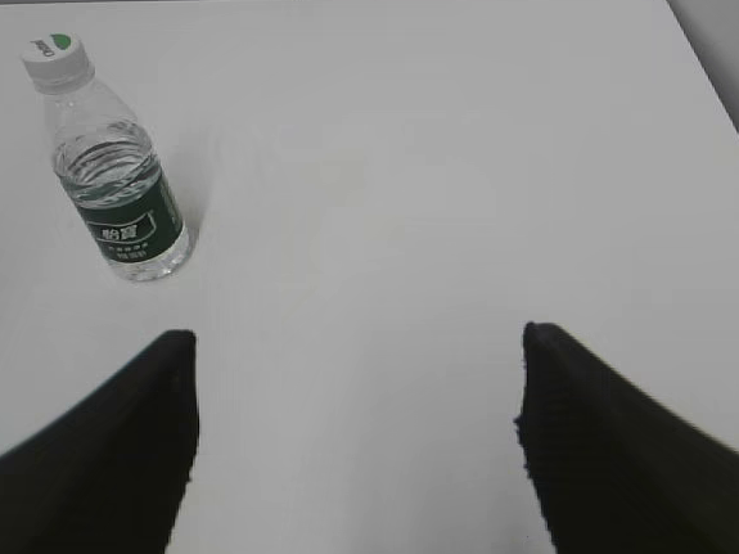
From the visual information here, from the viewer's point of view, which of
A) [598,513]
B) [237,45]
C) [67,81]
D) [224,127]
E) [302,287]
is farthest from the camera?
[237,45]

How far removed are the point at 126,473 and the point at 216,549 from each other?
0.909ft

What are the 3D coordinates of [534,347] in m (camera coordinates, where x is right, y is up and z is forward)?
(0.029, -0.012, 0.111)

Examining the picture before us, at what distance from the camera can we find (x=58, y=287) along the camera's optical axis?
1.469ft

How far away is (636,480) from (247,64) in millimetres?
595

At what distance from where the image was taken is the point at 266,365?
0.403m

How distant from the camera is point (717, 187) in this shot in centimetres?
48.2

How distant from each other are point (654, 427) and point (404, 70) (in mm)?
551

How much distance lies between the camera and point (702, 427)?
368 mm

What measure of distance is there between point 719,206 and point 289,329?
32.8cm

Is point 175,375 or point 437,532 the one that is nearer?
point 175,375

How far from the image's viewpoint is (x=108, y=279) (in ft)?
1.477

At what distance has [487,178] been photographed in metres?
0.497

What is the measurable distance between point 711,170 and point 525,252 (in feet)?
0.571

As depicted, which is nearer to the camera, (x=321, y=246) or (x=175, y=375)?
(x=175, y=375)

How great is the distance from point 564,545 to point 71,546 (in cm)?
7.3

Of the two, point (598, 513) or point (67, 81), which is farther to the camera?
point (67, 81)

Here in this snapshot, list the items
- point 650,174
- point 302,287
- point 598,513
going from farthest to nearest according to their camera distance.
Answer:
1. point 650,174
2. point 302,287
3. point 598,513

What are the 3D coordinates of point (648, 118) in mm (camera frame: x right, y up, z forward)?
(236, 134, 533)

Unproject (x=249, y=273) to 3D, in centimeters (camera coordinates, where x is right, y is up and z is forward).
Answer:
(-8.5, 0.3, 44.9)

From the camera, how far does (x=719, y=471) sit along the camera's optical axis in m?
0.074

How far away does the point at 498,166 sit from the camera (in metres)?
0.505

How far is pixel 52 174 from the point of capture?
519 mm
